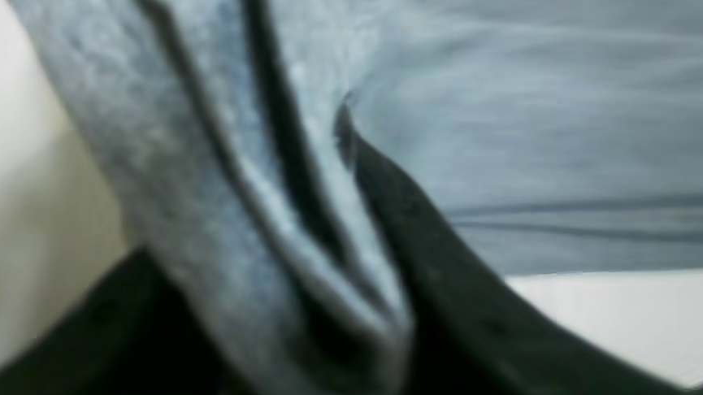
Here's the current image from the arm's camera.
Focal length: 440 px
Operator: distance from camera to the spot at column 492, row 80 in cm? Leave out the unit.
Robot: 20.6
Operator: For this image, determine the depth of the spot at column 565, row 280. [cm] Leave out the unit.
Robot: 22.7
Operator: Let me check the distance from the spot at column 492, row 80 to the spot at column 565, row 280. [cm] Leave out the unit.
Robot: 10.3
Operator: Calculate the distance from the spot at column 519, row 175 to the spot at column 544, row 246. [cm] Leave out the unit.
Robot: 3.7
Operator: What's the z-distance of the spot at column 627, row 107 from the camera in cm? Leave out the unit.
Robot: 22.2
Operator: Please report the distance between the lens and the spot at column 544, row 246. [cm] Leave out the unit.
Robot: 22.2
